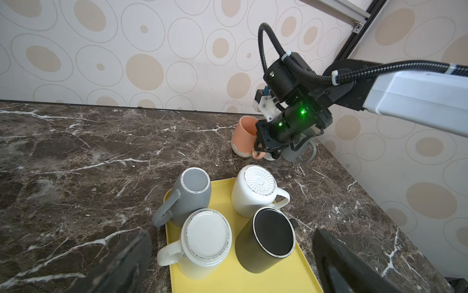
Prompt: How far is the grey mug @ (190,193) from where the picture was taken? Tell me briefly.
Response: It's roughly 27.3 centimetres from the lens.

Prompt: Please estimate the fingertips' distance from the handle @ (163,215). Tell me briefly.
Response: roughly 24.5 centimetres

Prompt: Say whether the white glazed mug @ (256,190) is less than 20 centimetres from the pincer tips.
Response: Nope.

Prompt: Can you tell me the distance from the gripper's fingers to the black mug @ (265,241)? Tell me briefly.
Response: 19.9 centimetres, roughly.

Prompt: How far left or right should I steer the arm to line up with the grey mug @ (190,193)? Tell me briefly.
Response: Approximately 6.6 centimetres to the left.

